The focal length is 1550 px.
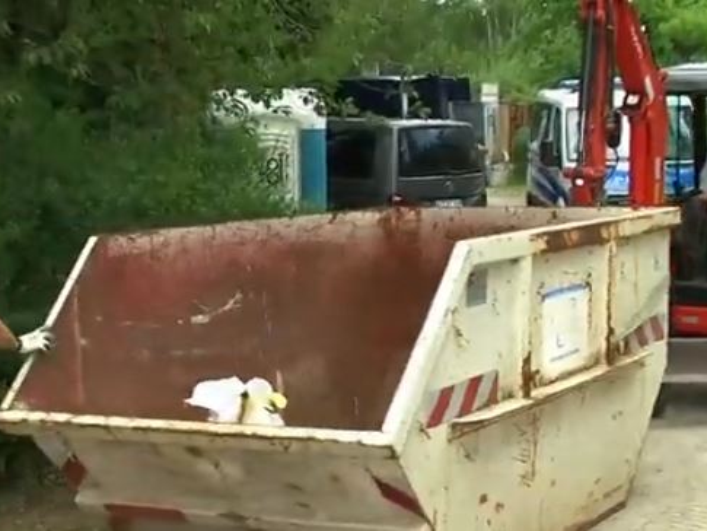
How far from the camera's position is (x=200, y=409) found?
644 cm

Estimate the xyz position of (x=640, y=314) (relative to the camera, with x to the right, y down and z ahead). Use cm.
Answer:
(144, 24, 773)

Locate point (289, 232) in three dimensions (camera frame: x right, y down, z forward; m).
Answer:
(-0.31, -0.16, 7.54)

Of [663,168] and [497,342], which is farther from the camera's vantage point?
[663,168]

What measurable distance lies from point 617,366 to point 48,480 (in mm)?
3247

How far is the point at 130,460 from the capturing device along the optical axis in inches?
237

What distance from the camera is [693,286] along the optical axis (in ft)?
35.1

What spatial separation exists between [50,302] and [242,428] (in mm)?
3100

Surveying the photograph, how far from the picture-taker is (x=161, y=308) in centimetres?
686

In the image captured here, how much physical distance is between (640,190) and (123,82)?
365cm

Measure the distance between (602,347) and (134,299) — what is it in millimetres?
2217

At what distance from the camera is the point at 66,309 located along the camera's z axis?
6.43 meters

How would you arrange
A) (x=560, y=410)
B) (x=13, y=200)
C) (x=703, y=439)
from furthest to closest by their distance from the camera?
1. (x=703, y=439)
2. (x=13, y=200)
3. (x=560, y=410)

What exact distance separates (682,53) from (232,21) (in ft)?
59.6

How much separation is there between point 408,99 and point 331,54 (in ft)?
23.1

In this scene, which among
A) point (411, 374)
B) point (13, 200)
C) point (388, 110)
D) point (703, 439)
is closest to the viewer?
point (411, 374)

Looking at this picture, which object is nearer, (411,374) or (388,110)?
(411,374)

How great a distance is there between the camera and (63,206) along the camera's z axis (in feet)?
27.4

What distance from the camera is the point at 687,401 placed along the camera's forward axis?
1086cm

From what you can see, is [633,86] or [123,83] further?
[633,86]

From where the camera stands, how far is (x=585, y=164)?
1014cm

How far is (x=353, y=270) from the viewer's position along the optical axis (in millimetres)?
7563

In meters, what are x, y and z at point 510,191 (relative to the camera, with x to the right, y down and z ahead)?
(3.59, -1.68, 35.24)
